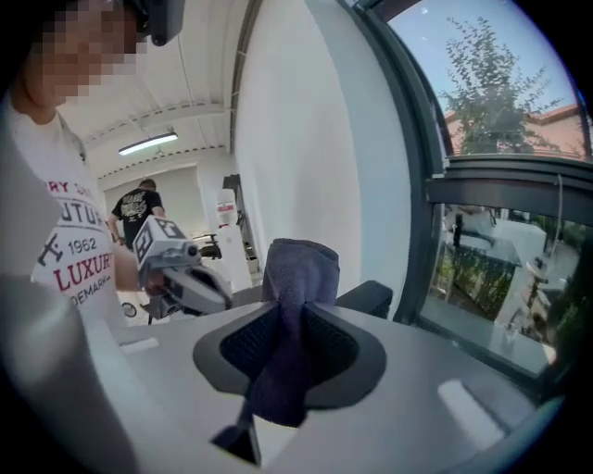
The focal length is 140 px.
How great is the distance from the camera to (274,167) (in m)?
0.628

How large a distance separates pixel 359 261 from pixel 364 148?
0.737ft

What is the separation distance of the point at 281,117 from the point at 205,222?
3.964m

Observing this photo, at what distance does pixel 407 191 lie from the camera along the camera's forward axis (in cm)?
30.7

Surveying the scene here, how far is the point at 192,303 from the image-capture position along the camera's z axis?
0.141m

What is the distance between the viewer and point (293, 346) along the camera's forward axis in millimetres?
97

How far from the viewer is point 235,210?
1624mm

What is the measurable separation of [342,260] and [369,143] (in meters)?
0.261

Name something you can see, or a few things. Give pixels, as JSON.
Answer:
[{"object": "cloth", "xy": [298, 268]}]

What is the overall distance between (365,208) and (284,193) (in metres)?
0.391

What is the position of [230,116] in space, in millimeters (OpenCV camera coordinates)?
(-1091, -2030, 1866)

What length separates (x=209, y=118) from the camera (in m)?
1.913

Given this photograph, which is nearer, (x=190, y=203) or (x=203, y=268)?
(x=203, y=268)

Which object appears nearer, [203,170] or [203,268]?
[203,268]

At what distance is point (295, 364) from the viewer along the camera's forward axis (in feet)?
0.302

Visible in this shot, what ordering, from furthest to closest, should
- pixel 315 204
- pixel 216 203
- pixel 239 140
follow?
pixel 239 140
pixel 216 203
pixel 315 204

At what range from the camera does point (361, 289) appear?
6.57 inches

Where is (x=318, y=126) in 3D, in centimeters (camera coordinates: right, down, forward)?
(6.0, -26.0, 28.7)
